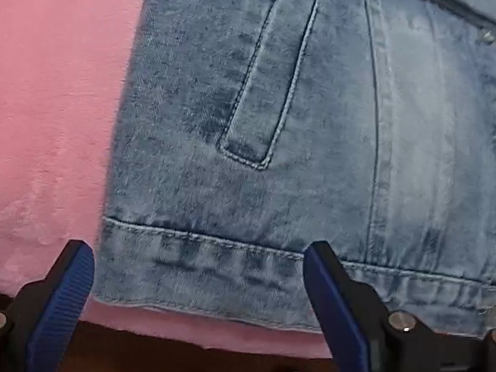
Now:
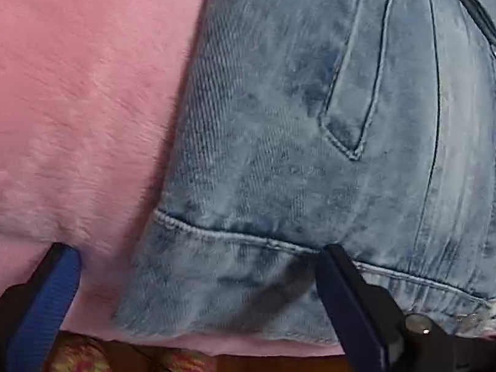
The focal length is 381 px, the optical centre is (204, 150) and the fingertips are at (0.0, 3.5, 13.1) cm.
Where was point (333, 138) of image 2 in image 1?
[234, 156]
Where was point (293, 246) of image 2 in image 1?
[213, 238]
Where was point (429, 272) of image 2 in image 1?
[405, 263]
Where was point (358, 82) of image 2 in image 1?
[260, 109]
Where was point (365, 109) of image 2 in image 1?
[270, 129]
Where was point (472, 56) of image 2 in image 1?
[437, 50]
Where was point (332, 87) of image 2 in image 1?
[230, 119]
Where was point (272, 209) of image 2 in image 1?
[187, 211]
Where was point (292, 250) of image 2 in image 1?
[213, 241]
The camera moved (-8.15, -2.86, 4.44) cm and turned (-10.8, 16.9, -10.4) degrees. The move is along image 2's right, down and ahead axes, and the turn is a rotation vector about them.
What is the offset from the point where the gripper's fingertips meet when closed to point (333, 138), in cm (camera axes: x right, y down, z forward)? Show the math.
Same point in image 1: (234, 156)
Lens distortion: small
Corrected for the turn = (234, 156) rotated by (10.8, -16.9, 10.4) degrees = (125, 78)
Parallax in x = 125 - 333 = -208 px
Pixels from centre = 125 - 204 = -79 px
Depth = (focal length × move right - pixels from centre × move ahead) / parallax = (381 × (-8.15) - (-79) × 4.44) / (-208) = (-3105.15 - (-350.76)) / (-208) = -2754.39 / (-208) = 13.2 cm
Right of the camera ≈ 4.7 cm
Down from the camera ≈ -0.4 cm
Offset = (right, down, depth) - fingertips = (4.7, -0.4, 13.2) - (0.0, 3.5, 13.1) = (4.7, -3.9, 0.1) cm
Would the fingertips close on that exact spot? no
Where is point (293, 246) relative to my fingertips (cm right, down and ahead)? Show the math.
Same point in image 1: (213, 238)
Lens distortion: small
Corrected for the turn = (213, 238) rotated by (10.8, -16.9, 10.4) degrees = (89, 156)
Parallax in x = 89 - 293 = -204 px
Pixels from centre = 89 - 204 = -115 px
Depth = (focal length × move right - pixels from centre × move ahead) / parallax = (381 × (-8.15) - (-115) × 4.44) / (-204) = (-3105.15 - (-510.6)) / (-204) = -2594.55 / (-204) = 12.7 cm
Right of the camera ≈ 3.1 cm
Down from the camera ≈ 3.3 cm
Offset = (right, down, depth) - fingertips = (3.1, 3.3, 12.7) - (0.0, 3.5, 13.1) = (3.1, -0.2, -0.4) cm
Would the fingertips close on that exact spot? maybe
